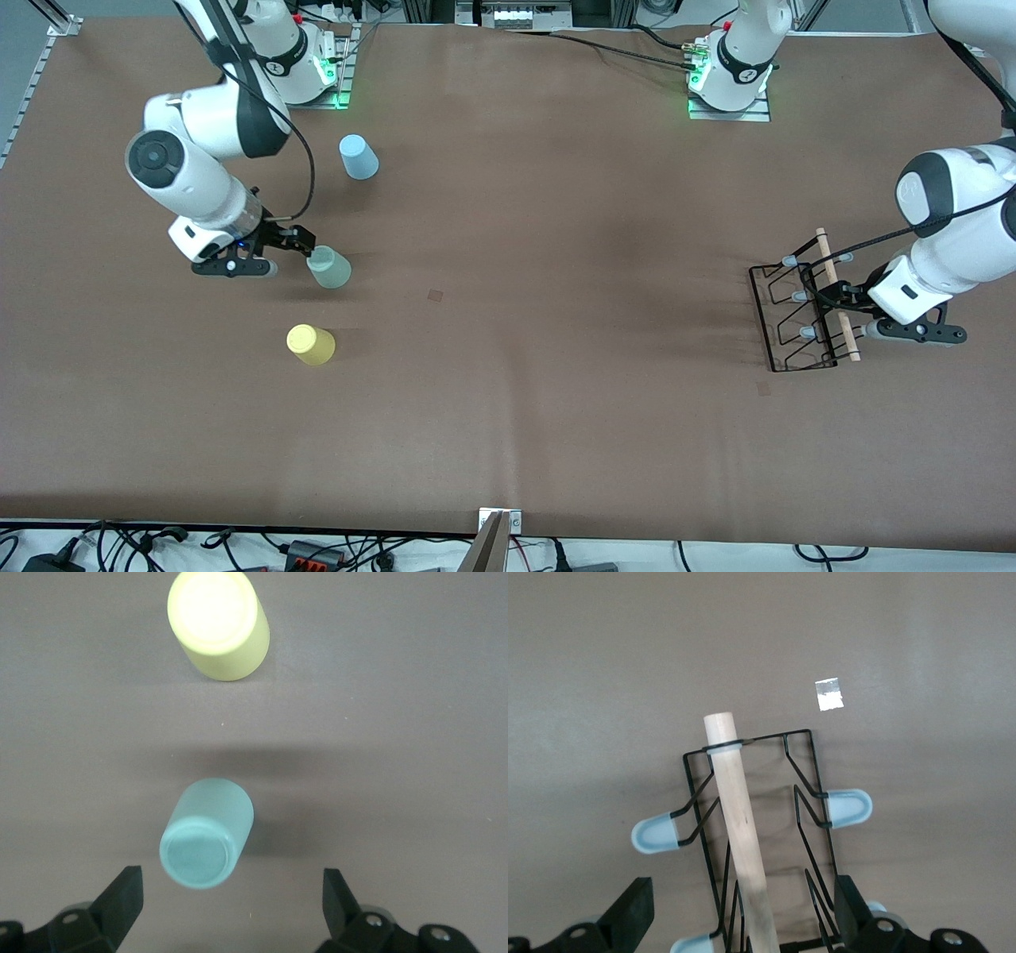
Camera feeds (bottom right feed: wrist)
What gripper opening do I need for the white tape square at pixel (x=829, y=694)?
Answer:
about 2.4cm
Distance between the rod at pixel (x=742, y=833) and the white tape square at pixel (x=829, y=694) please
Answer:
about 20.8cm
